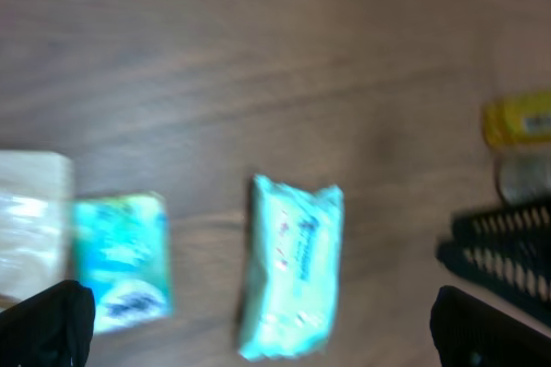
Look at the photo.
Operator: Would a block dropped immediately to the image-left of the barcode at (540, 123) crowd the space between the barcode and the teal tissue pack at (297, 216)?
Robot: yes
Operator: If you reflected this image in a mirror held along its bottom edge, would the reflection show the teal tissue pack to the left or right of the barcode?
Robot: left
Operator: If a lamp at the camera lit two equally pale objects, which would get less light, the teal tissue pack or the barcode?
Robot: the barcode
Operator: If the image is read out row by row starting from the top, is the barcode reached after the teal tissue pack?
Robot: no
